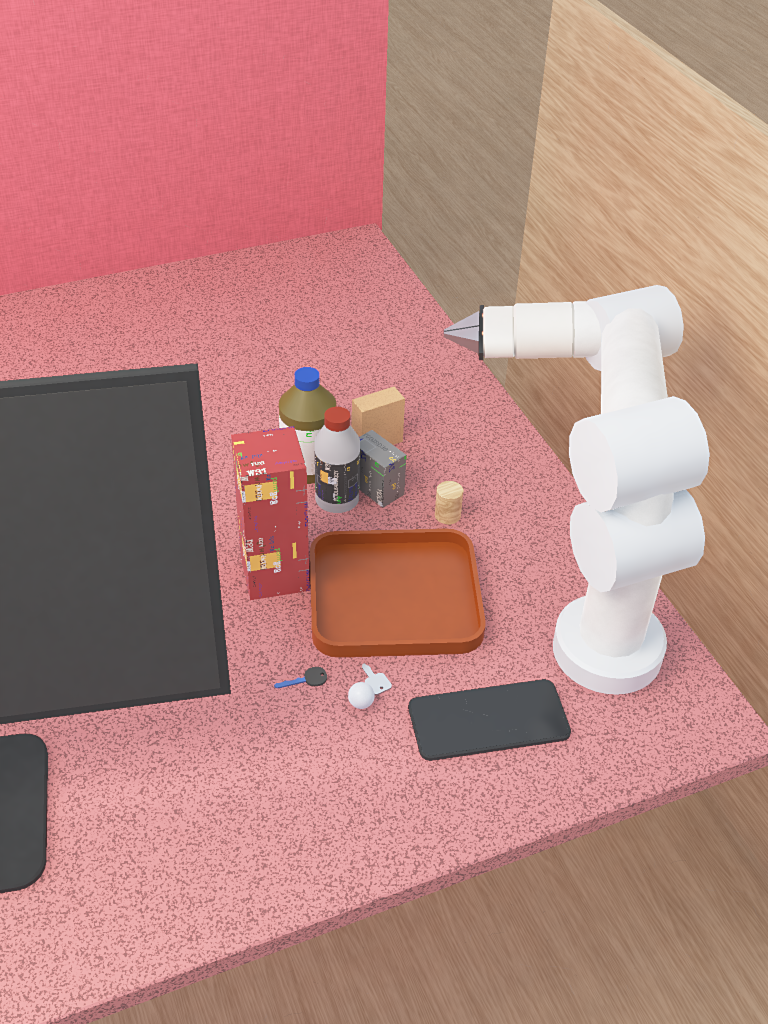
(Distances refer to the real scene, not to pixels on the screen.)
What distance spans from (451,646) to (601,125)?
91.2 centimetres

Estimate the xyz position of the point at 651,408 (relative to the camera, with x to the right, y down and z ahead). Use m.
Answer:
(0.250, -0.097, 1.110)

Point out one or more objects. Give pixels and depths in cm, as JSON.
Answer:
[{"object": "box", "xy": [272, 511], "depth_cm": 125.0}, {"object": "tray", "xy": [395, 593], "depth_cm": 134.8}]

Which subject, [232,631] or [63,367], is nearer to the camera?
[232,631]

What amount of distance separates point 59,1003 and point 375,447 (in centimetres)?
70.3

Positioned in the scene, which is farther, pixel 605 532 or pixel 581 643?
pixel 581 643

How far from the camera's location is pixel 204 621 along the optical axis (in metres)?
0.993

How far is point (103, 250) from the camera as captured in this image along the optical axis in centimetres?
177.3

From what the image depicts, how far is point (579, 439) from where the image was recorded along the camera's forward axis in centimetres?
112.8

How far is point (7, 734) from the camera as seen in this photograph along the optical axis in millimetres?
1200

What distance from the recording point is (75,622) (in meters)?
0.965

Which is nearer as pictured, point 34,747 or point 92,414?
point 92,414

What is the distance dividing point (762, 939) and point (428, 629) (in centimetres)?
88.2

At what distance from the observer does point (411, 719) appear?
122.1cm

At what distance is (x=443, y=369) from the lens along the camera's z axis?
5.433ft

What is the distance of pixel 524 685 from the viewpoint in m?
1.253

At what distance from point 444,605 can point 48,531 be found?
556mm

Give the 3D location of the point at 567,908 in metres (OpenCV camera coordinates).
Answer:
(0.282, 0.609, 1.825)
